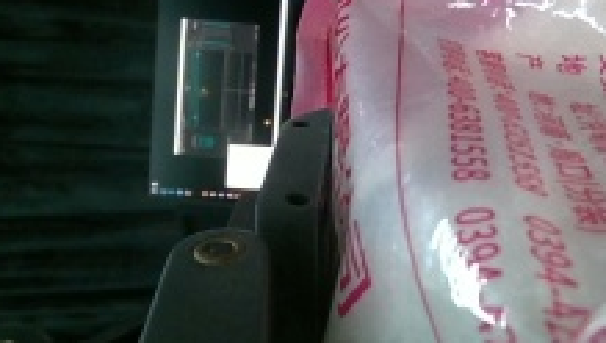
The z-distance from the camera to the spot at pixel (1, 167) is 2.193 m.
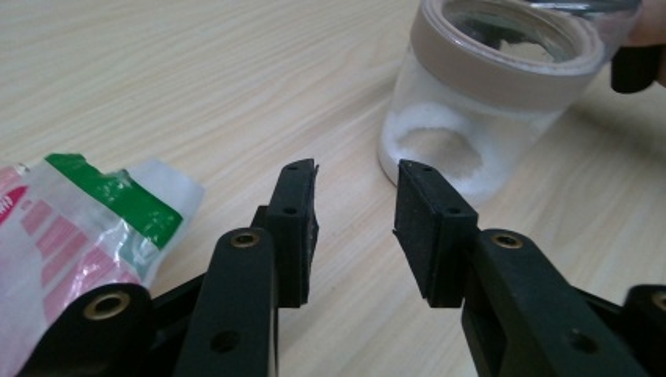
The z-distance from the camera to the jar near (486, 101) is 0.150 m.
